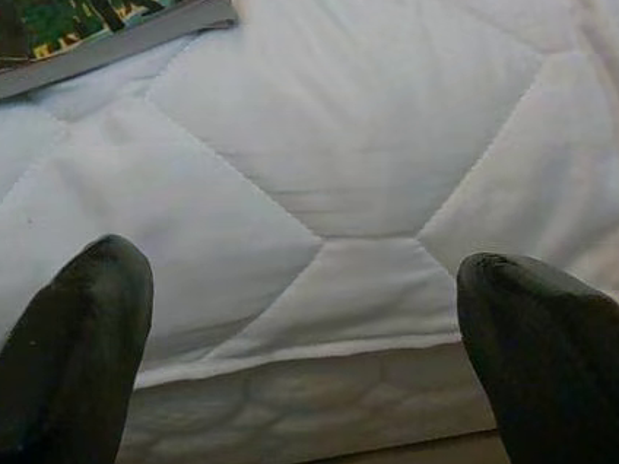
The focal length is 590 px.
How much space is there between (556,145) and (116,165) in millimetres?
176

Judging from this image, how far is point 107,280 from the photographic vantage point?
0.08 meters

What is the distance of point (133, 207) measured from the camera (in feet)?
0.75

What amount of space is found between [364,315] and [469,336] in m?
0.16

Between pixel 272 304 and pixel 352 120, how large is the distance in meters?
0.08

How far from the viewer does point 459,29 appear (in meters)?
0.24

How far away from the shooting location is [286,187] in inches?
9.24

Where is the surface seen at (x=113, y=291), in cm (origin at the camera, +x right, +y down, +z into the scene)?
(-2.7, 0.8, 8.0)

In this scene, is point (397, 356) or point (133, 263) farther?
point (397, 356)

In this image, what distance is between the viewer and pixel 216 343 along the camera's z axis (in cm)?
25.5

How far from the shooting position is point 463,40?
243 millimetres

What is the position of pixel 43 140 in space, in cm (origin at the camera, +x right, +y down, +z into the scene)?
(-10.7, -3.6, 22.8)

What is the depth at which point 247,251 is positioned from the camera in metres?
0.24

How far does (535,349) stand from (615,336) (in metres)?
0.01

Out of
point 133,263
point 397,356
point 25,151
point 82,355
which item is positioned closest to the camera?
point 82,355

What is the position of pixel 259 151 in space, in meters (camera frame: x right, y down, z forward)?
(-0.020, -0.032, 0.233)

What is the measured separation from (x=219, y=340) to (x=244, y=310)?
19mm

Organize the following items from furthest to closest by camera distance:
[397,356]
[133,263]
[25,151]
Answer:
[397,356] → [25,151] → [133,263]

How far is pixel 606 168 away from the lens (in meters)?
0.25

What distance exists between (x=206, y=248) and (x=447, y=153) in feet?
0.34

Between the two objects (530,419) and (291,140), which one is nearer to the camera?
(530,419)

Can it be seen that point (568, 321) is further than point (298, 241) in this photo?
No

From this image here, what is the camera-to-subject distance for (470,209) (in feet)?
0.81
